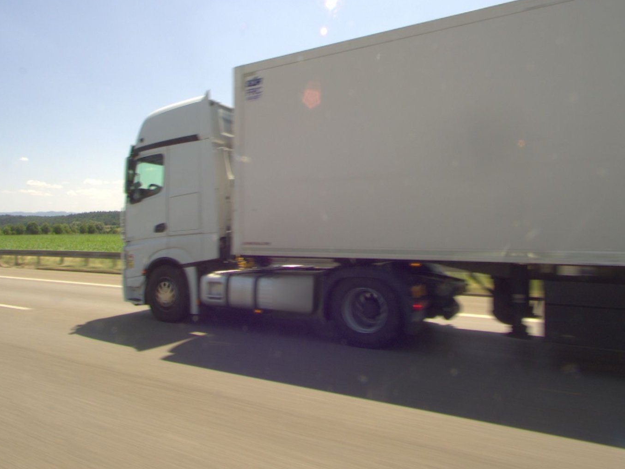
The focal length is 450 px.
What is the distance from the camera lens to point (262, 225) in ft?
22.5

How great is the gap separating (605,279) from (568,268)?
0.38 metres

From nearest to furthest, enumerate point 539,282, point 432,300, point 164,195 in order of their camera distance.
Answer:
point 539,282 → point 432,300 → point 164,195

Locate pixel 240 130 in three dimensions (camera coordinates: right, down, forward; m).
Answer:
(-1.16, -1.60, 7.16)

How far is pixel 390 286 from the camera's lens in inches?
253

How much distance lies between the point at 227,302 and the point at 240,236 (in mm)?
1042

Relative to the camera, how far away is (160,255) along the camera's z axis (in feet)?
26.0

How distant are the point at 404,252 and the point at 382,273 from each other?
110cm

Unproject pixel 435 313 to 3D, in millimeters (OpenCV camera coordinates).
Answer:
(1577, 981, 5982)

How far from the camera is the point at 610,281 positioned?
5235 mm

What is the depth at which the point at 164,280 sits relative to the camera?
792 cm

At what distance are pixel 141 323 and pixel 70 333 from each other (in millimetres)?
1198

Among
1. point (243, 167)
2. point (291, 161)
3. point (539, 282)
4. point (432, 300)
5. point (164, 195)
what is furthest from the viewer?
point (164, 195)

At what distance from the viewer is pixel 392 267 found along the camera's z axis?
6541 mm

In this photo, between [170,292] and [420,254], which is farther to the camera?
[170,292]

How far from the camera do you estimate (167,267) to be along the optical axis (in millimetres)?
7847

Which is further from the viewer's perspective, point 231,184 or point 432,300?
point 231,184

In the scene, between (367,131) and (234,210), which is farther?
(234,210)

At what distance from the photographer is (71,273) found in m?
18.1

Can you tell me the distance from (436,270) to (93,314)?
636 cm

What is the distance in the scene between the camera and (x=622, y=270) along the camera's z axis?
5109 mm

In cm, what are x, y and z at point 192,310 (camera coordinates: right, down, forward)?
(-203, 122, 752)

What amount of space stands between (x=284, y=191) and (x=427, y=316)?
2588 mm
